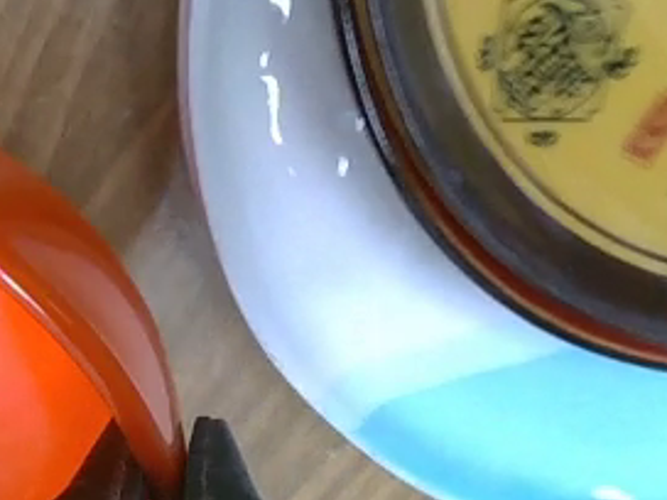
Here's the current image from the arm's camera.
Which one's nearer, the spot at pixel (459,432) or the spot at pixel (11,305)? spot at pixel (11,305)
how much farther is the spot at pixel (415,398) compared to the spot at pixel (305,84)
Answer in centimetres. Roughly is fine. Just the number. 4
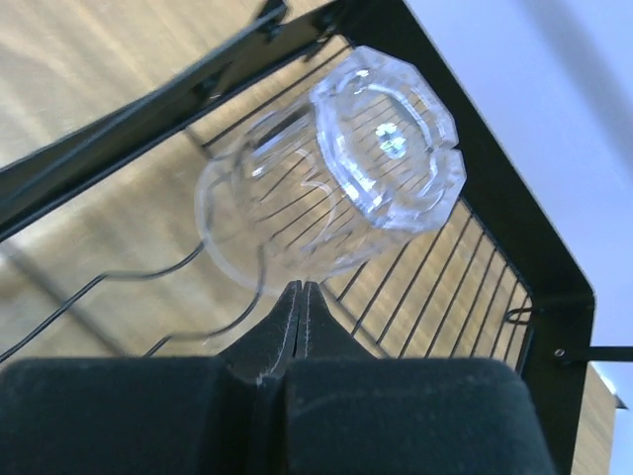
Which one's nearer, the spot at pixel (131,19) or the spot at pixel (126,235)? spot at pixel (126,235)
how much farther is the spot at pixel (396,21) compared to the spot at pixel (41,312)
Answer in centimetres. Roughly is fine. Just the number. 9
